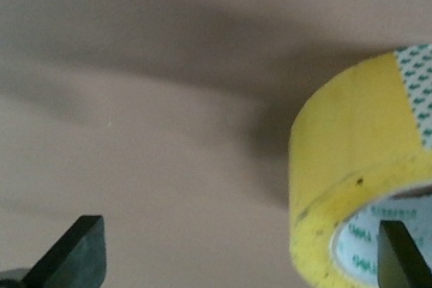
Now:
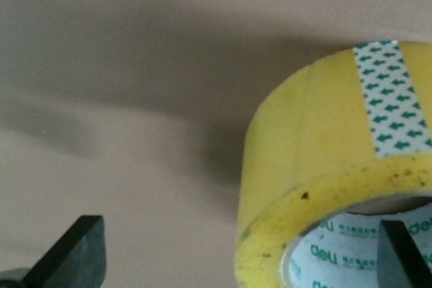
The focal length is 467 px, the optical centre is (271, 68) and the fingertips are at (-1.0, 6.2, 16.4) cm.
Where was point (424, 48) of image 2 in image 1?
out of view
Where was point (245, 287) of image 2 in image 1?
[297, 260]
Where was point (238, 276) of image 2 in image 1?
[292, 250]
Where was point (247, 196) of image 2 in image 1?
[303, 179]
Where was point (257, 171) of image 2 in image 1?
[310, 158]
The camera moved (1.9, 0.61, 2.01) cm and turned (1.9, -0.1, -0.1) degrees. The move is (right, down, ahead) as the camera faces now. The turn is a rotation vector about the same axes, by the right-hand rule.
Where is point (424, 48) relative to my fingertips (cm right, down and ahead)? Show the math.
Match in image 1: out of view, so can't triangulate
Estimated depth ≈ 14.9 cm
Right of the camera = (x - centre x) * depth / focal length = (424 - 271) * 14.9 / 467 = 4.9 cm
Down from the camera = (y - centre y) * depth / focal length = (48 - 68) * 14.9 / 467 = -0.6 cm
From the fingertips = (right, down, depth) - fingertips = (4.9, -0.6, 14.9) - (-1.0, 6.2, 16.4) = (5.9, -6.8, -1.5) cm
Between the fingers? no
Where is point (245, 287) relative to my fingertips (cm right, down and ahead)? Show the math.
Match in image 1: (297, 260)
Lens distortion: small
Corrected for the turn = (297, 260) rotated by (-1.9, 0.1, 0.1) degrees = (298, 278)
Parallax in x = 298 - 245 = 53 px
Pixels from centre = 298 - 271 = 27 px
Depth = (focal length * move right - pixels from centre * move ahead) / parallax = (467 * 1.9 - 27 * 2.01) / 53 = (887.3 - 54.27) / 53 = 833.03 / 53 = 15.7 cm
Right of the camera = (x - centre x) * depth / focal length = (245 - 271) * 15.7 / 467 = -0.9 cm
Down from the camera = (y - centre y) * depth / focal length = (287 - 68) * 15.7 / 467 = 7.4 cm
From the fingertips = (right, down, depth) - fingertips = (-0.9, 7.4, 15.7) - (-1.0, 6.2, 16.4) = (0.1, 1.2, -0.7) cm
Between the fingers? maybe
